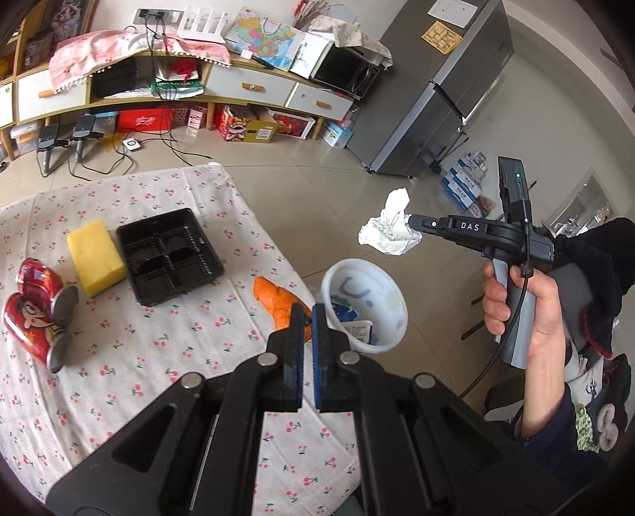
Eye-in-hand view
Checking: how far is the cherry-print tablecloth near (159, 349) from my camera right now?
Close to 21.3 cm.

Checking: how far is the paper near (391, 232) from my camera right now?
Close to 28.8 cm.

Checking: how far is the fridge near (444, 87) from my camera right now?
Close to 110.9 cm.

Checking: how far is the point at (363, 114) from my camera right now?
Close to 151.7 cm.

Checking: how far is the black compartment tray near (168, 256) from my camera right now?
Close to 26.0 cm.

